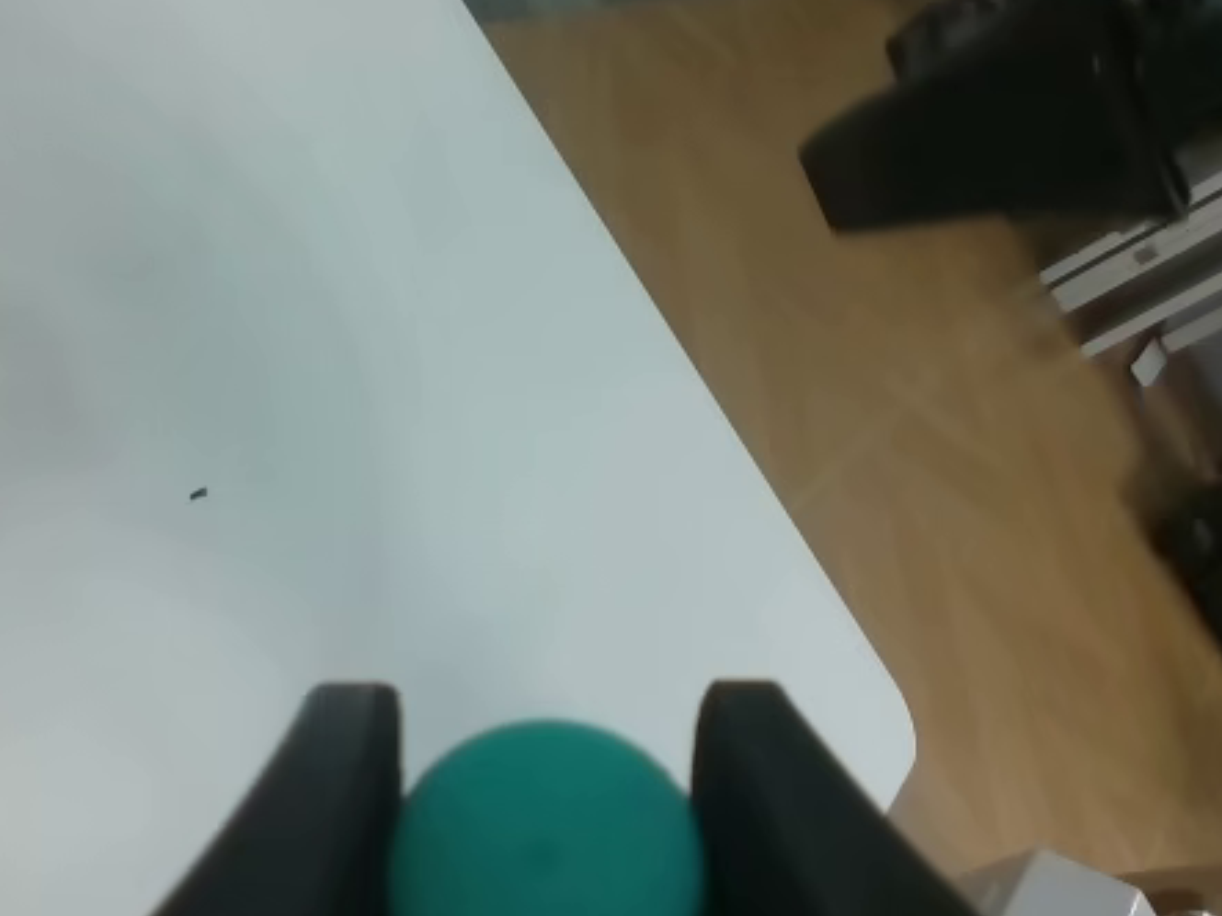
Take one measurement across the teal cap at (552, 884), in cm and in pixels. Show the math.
Real span ~ 2.0 cm
Edges: (390, 884), (702, 884)
Span in pixels = 702 - 390 = 312 px
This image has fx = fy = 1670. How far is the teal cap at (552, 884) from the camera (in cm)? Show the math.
Depth = focal length * real span / span in pixels = 1670 * 2.0 / 312 = 10.7 cm
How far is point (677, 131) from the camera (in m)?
2.716
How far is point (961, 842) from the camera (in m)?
2.314
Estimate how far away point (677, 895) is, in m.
0.107
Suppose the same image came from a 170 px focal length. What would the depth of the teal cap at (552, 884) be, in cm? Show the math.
Depth = focal length * real span / span in pixels = 170 * 2.0 / 312 = 1.1 cm
